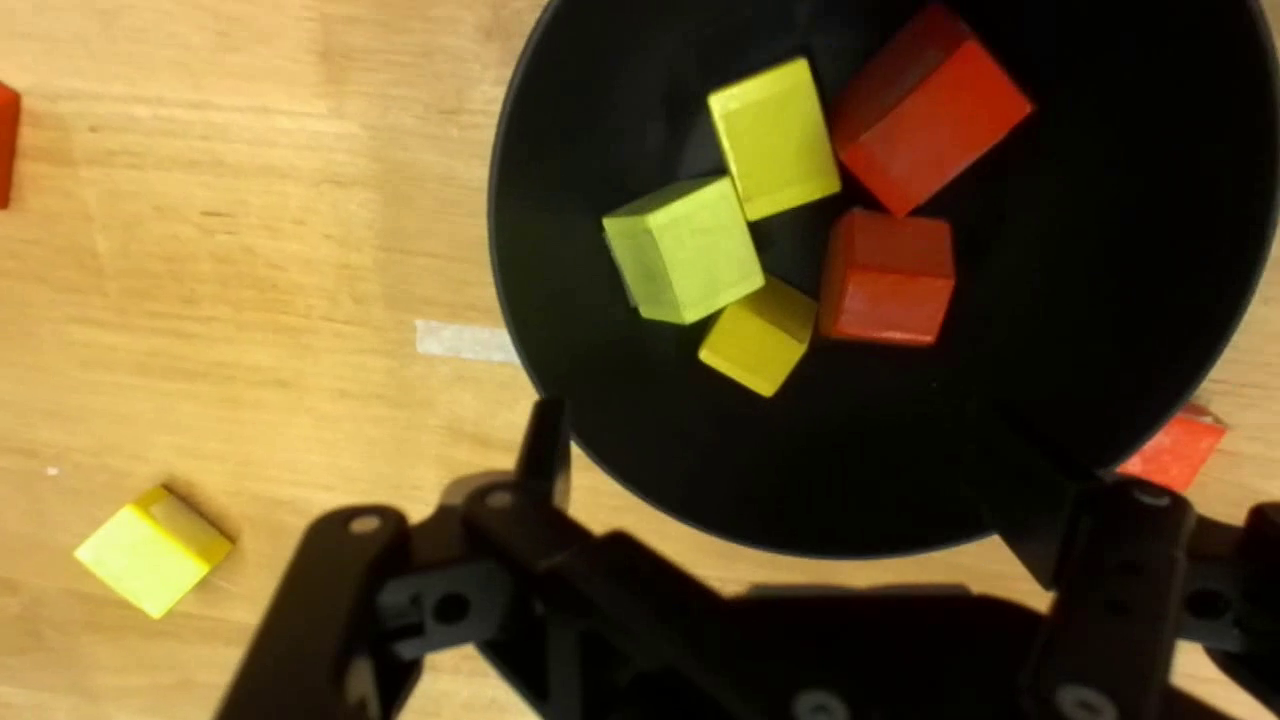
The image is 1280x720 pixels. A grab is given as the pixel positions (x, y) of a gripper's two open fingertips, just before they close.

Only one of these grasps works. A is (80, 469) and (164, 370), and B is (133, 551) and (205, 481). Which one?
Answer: B

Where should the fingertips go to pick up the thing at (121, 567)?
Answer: [[103, 454], [267, 588]]

